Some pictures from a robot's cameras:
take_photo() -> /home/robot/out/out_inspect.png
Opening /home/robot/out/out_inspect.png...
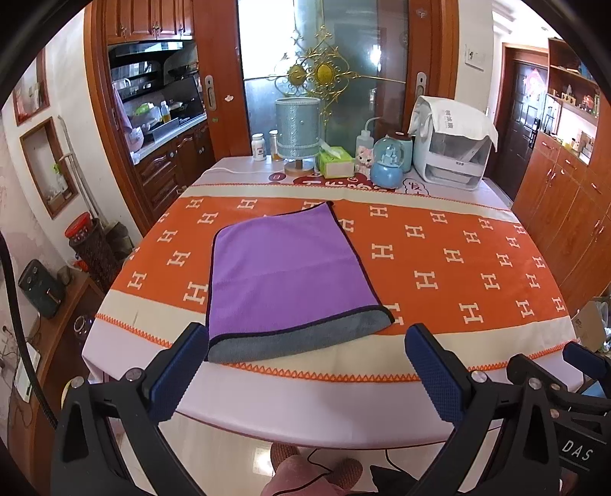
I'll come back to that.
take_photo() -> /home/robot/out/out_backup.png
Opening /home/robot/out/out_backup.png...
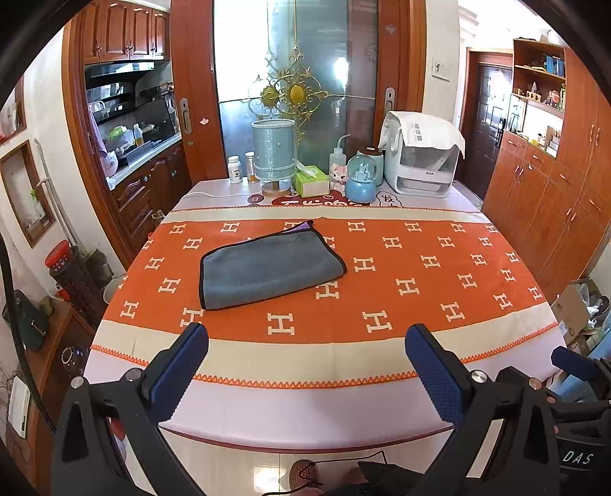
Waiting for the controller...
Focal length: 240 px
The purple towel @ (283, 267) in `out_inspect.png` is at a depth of 44.1cm.
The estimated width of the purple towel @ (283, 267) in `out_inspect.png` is 29.4cm.
